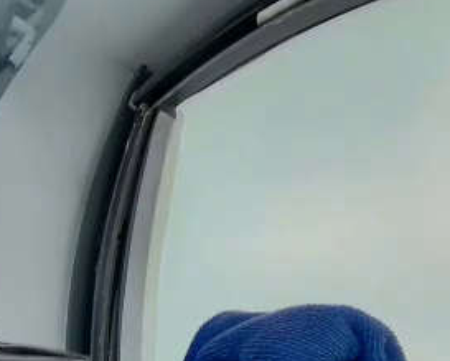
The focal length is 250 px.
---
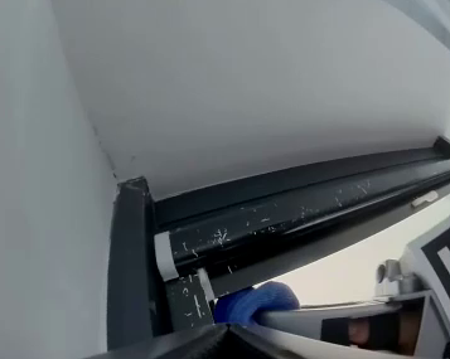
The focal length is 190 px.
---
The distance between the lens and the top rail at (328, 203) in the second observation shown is 20 centimeters.
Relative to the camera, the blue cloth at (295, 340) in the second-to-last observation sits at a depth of 8 centimeters.
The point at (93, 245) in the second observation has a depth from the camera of 13 centimeters.
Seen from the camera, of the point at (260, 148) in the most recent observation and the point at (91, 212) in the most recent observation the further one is the point at (260, 148) in the most recent observation.
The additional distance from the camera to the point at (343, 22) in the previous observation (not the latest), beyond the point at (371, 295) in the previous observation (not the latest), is 18 centimeters.
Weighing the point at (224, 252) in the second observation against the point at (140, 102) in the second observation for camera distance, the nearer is the point at (224, 252) in the second observation.
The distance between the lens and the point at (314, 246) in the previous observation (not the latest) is 27 centimeters.
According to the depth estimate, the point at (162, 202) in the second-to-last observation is 55 centimeters from the camera.
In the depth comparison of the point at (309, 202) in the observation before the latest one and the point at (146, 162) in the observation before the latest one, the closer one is the point at (309, 202) in the observation before the latest one.
